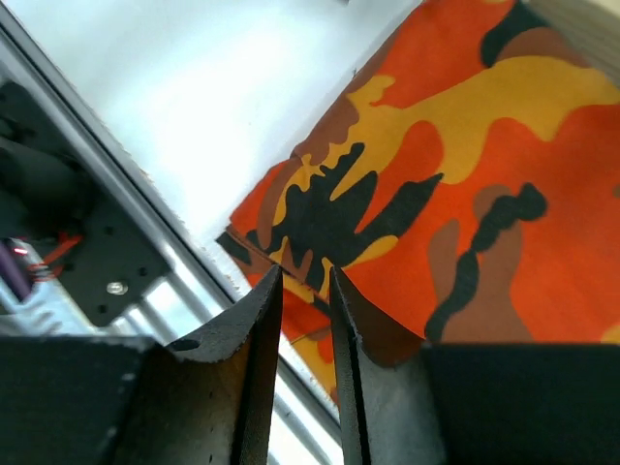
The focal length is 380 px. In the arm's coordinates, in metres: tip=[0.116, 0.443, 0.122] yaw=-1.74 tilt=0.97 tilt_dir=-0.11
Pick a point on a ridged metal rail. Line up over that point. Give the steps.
Ridged metal rail: at (194, 291)
Where the gripper would land: (318, 274)
Error right in the picture ~ -0.092 m
Error up in the picture ~ -0.014 m
Picture right, in the arm's axes = (cos(yaw), sin(yaw)) = (cos(-1.74), sin(-1.74)) = (-0.168, -0.986)
Picture up, in the arm's axes = (-sin(yaw), cos(yaw)) = (0.986, -0.168)
Move = error right * picture right + error up * picture up = -0.092 * (-0.168, -0.986) + (-0.014) * (0.986, -0.168) = (0.002, 0.093) m
Goal = tip + move = (0.116, 0.443) + (0.002, 0.093) = (0.118, 0.536) m
Length of the move = sqrt(0.002**2 + 0.093**2) = 0.093 m
Lined up before moving (within 0.02 m)? 0.093 >= 0.02, so no
